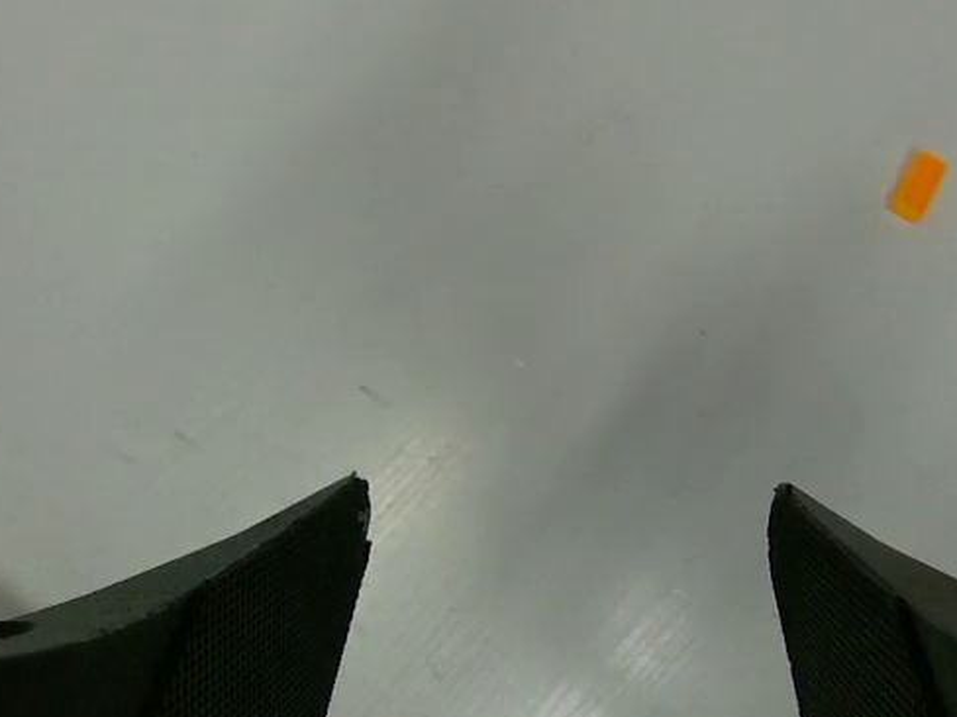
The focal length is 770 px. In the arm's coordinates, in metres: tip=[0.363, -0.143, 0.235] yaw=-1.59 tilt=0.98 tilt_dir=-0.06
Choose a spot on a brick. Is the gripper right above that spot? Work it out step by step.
Brick: at (916, 185)
Spot straight below the gripper: (555, 487)
Offset right in the picture ~ 0.180 m
Offset up in the picture ~ 0.154 m
Picture right, in the arm's axes = (cos(yaw), sin(yaw)) = (cos(-1.59), sin(-1.59)) = (-0.019, -1.000)
Picture up, in the arm's axes = (-sin(yaw), cos(yaw)) = (1.000, -0.019)
Move = offset right * picture right + offset up * picture up = 0.180 * (-0.019, -1.000) + 0.154 * (1.000, -0.019) = (0.151, -0.183) m
Goal = tip + move = (0.363, -0.143) + (0.151, -0.183) = (0.514, -0.326) m
Distance to move = sqrt(0.151**2 + (-0.183)**2) = 0.237 m
Lined up (within 0.02 m)? 0.237 >= 0.02, so no
